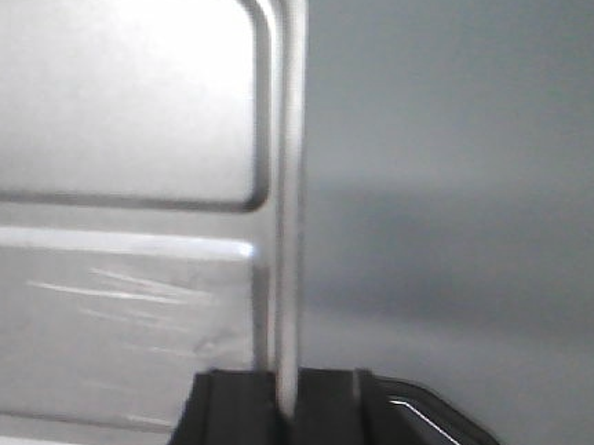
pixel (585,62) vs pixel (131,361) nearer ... Pixel (131,361)
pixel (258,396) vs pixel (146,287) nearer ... Pixel (258,396)
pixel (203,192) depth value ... 5 inches
